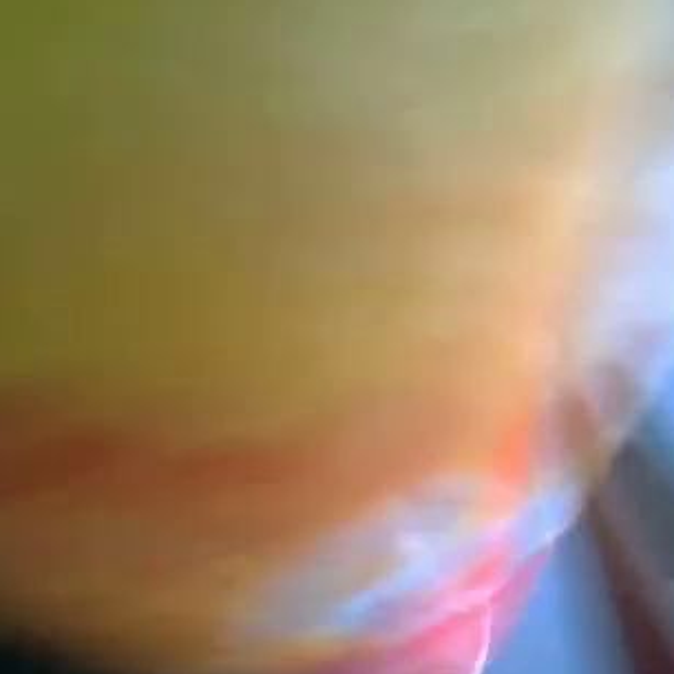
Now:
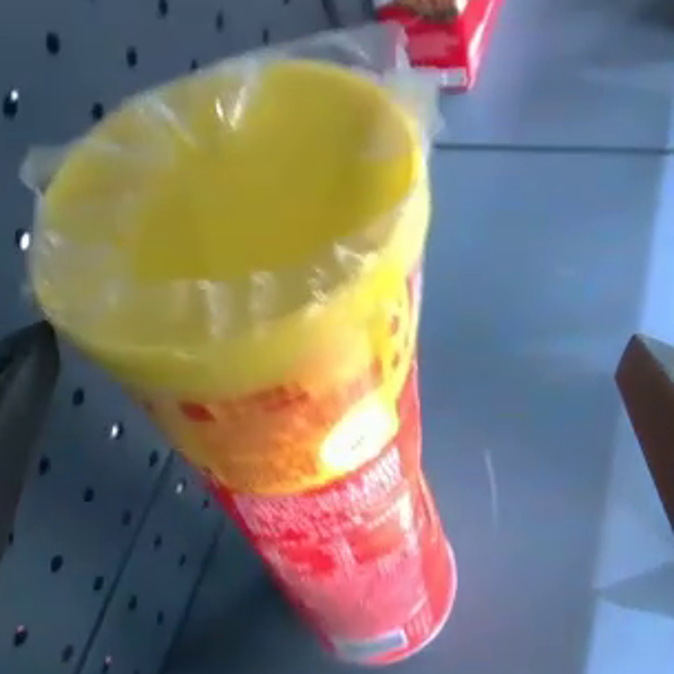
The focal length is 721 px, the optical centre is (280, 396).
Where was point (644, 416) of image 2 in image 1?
on the gripper
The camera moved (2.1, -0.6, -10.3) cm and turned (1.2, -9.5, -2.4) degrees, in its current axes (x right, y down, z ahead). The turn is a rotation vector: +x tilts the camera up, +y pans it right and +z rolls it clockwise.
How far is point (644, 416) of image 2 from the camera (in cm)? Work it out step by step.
In image 1: it moves with the camera, so can't triangulate
Depth by eye ≈ 11.5 cm
